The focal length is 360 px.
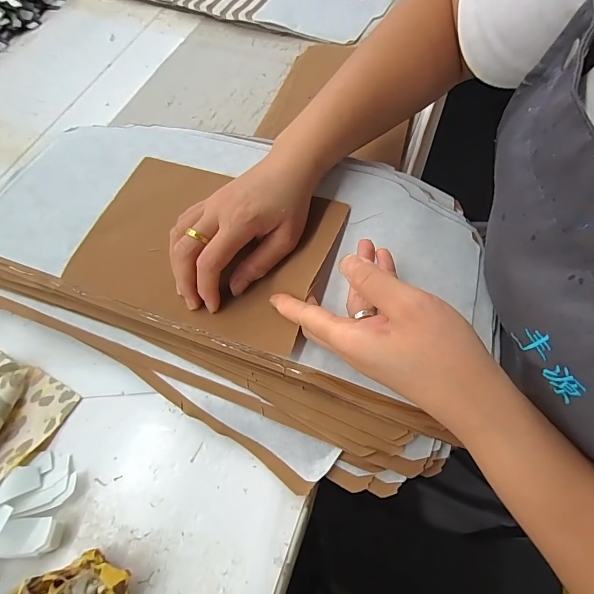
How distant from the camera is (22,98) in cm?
47.0

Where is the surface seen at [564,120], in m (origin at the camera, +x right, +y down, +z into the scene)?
(0.116, -0.077, 0.155)

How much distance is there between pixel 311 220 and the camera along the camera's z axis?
0.286 meters

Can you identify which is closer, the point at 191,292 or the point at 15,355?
the point at 191,292

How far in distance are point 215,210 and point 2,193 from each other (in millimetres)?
235

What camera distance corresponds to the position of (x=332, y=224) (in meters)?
0.283

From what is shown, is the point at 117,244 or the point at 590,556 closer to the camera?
the point at 590,556

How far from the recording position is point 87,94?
0.475m

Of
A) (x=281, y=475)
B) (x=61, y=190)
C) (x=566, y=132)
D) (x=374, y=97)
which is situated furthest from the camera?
(x=61, y=190)

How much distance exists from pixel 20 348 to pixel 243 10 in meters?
0.530

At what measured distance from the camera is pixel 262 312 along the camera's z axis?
0.260 meters

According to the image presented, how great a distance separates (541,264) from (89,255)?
1.048 feet

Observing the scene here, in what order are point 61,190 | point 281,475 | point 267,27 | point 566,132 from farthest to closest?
1. point 267,27
2. point 61,190
3. point 281,475
4. point 566,132

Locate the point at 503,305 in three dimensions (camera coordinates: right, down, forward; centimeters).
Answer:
(12.0, 0.5, 20.9)

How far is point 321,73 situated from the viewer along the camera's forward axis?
42.7cm

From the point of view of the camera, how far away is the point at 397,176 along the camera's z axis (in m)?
0.314

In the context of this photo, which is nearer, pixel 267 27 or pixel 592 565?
pixel 592 565

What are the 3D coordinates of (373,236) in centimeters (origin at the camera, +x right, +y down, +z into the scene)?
(6.1, -4.8, 28.3)

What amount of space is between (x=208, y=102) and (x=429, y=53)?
0.277 meters

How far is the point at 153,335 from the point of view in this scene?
0.907 ft

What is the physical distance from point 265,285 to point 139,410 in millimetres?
145

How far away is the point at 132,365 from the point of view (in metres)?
0.282

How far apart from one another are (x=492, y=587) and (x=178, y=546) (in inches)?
29.54
